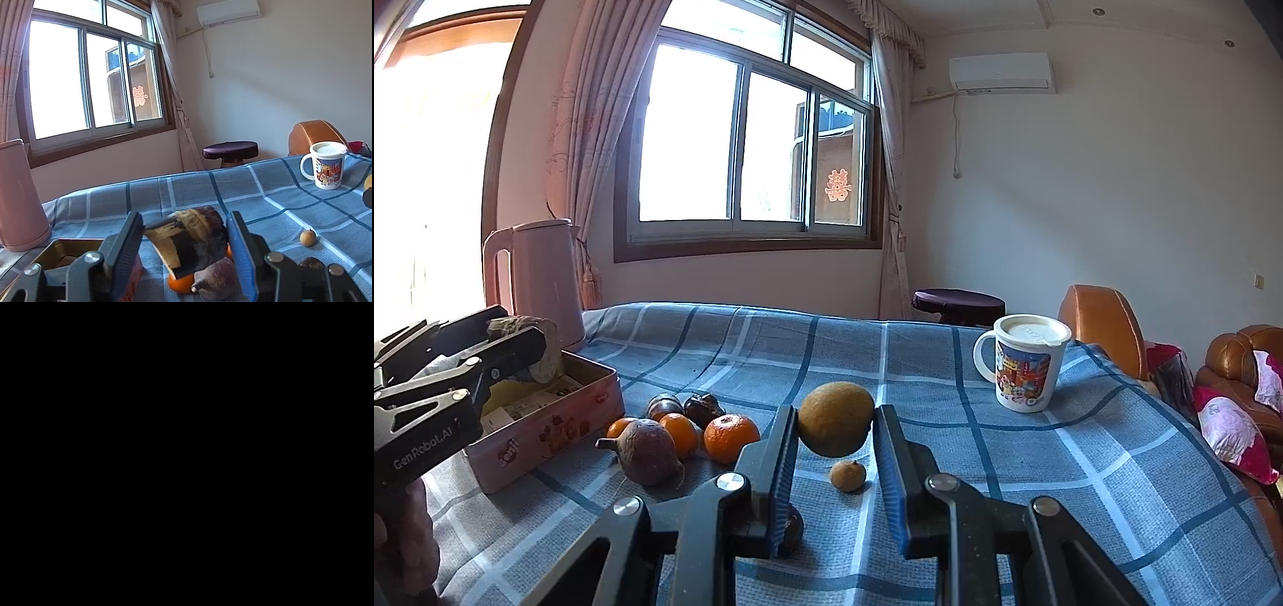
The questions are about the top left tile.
Estimate the camera's range to the purple-brown sweet potato at (x=217, y=279). In inches, please. Just the number. -> 7.4
Distance of the open pink tin at (x=65, y=255) from the lens (inches)? Just the number. -> 11.4
What's the distance to the surface at (x=53, y=202) from the camera position (inches)? Just the number. -> 19.1
hey which is further back, the pink kettle at (x=5, y=196) or the surface at (x=196, y=153) -> surface at (x=196, y=153)
Estimate how far from the lens the surface at (x=63, y=119) is. In inches, please. Just the number. -> 51.6
